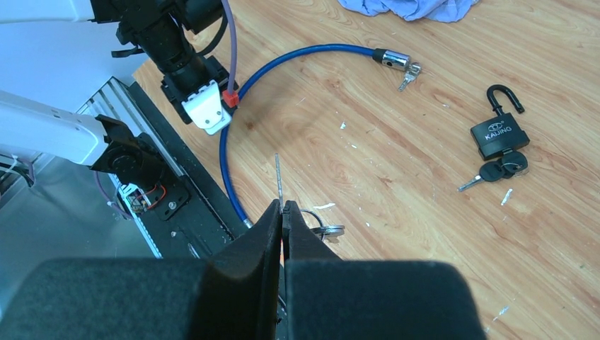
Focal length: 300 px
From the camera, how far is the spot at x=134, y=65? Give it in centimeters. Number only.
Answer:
73.5
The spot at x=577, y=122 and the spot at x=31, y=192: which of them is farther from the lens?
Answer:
spot at x=31, y=192
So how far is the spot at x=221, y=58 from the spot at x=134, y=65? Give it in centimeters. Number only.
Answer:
25.8
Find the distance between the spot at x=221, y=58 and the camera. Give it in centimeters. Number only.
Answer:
63.7
